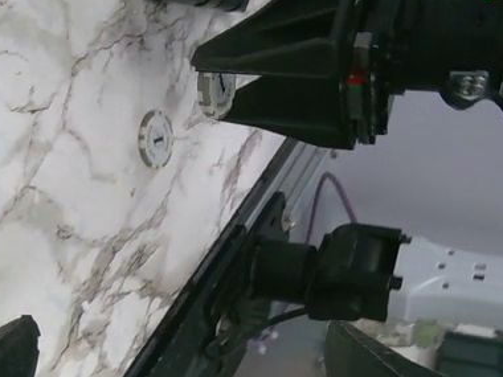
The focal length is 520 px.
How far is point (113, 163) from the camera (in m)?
0.327
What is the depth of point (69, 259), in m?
0.303
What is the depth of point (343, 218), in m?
0.833
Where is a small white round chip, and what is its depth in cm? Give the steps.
Position in the image: (155, 128)
Edge pixels: (156, 110), (156, 168)
Apparent size = 168 - 110 = 58 px
Actual size ≈ 4.0 cm
Distance from the camera = focal length · actual size / apparent size = 520 · 4.0 / 58 = 35.9 cm
